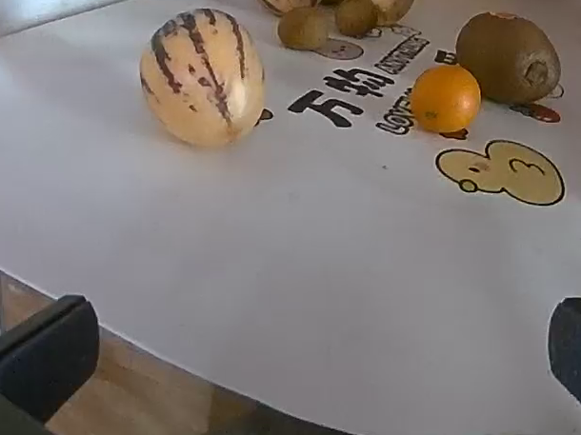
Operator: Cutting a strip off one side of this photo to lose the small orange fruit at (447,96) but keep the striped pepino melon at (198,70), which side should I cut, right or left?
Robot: Right
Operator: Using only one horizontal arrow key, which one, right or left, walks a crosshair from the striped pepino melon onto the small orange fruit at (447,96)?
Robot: Right
